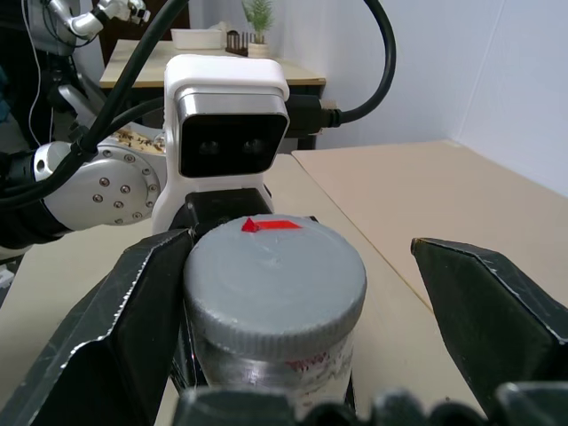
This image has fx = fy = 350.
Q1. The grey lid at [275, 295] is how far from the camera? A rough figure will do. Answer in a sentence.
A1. The distance between the lens and the grey lid at [275, 295] is 0.08 metres.

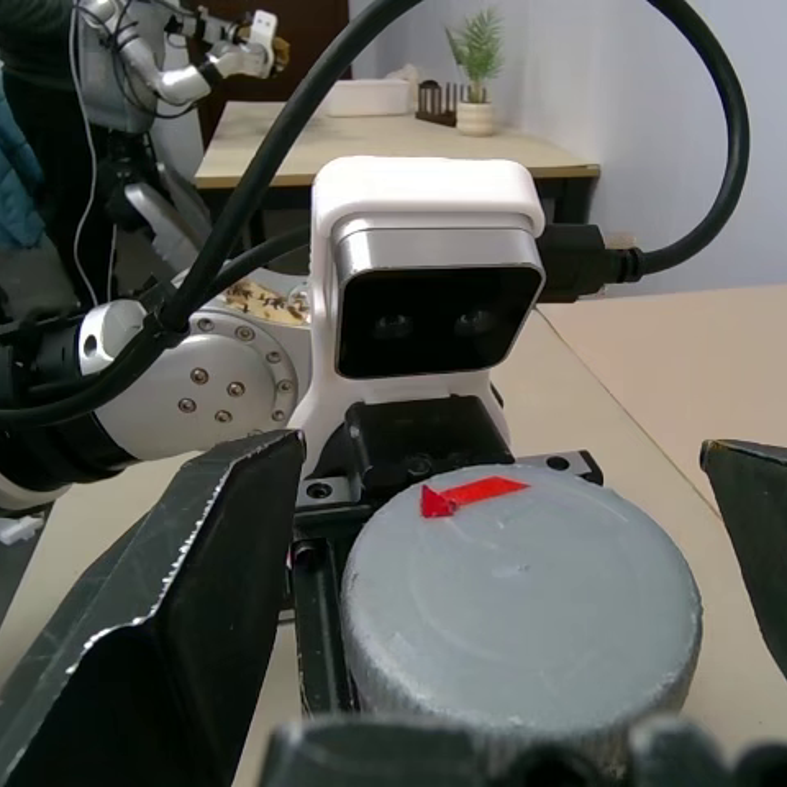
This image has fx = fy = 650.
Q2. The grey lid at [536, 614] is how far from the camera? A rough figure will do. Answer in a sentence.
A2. The distance between the lens and the grey lid at [536, 614] is 0.08 metres.

